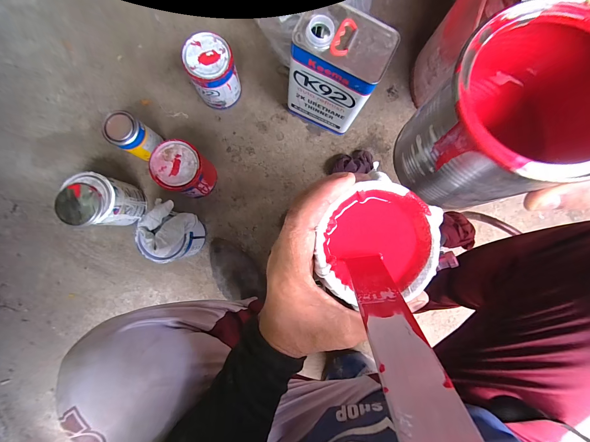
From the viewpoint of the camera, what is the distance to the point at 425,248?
0.176 meters

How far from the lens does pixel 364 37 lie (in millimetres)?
449

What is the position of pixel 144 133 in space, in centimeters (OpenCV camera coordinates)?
(-31.8, -18.4, 55.4)

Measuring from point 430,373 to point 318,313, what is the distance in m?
0.089

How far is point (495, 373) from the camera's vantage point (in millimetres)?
321

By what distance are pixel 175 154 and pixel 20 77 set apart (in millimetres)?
512

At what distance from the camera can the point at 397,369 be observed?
0.325ft

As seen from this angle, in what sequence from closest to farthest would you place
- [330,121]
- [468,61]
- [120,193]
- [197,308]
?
1. [468,61]
2. [197,308]
3. [120,193]
4. [330,121]

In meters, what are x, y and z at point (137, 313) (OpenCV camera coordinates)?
(-0.163, 0.096, 0.272)

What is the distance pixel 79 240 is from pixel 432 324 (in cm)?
91.0

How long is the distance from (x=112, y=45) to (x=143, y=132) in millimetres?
339

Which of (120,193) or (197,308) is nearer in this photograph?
(197,308)

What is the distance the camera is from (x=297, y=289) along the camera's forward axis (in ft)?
0.550

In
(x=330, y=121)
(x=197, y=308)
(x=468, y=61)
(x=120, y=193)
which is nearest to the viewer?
(x=468, y=61)

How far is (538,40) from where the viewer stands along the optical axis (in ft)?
0.580

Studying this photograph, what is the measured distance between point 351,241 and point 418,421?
0.357 feet

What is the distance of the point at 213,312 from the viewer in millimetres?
363

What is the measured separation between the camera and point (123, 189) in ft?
1.871

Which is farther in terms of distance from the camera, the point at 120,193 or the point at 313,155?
the point at 313,155

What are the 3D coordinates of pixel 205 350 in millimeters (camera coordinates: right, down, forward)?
(-94, 136, 276)

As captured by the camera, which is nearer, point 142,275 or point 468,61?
point 468,61

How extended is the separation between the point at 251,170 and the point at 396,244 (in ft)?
1.800

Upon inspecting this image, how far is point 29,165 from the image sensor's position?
0.655m
